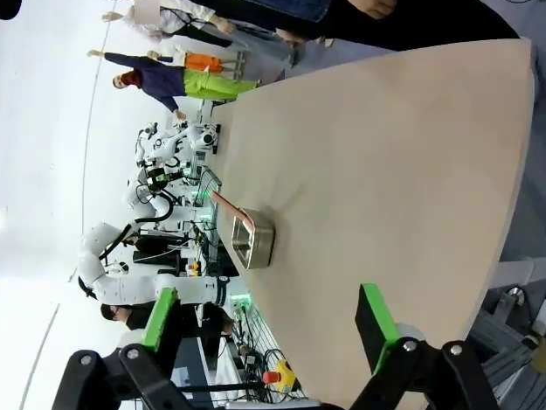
hey which is further back, the table at <396, 162> or the pan at <254, 242>
Answer in a sentence.
The pan is more distant.
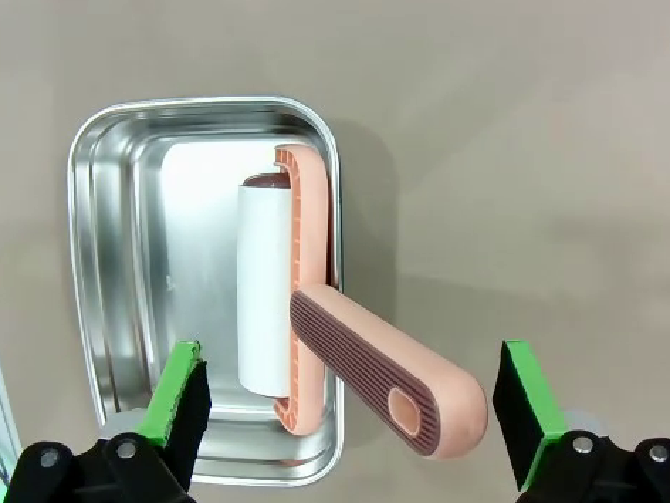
hey which is further back, the surface at <666, 266> or the pan at <90, 162>
Answer in a sentence.
The surface at <666, 266> is more distant.
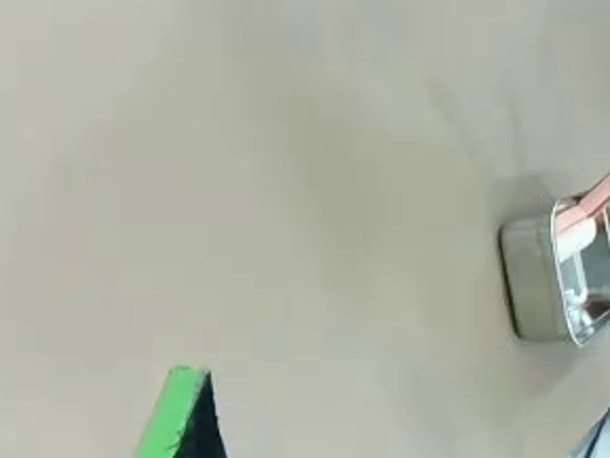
hey which is further back, the surface at <431, 271> or the surface at <121, 408>
Answer in a sentence.
The surface at <431, 271> is more distant.
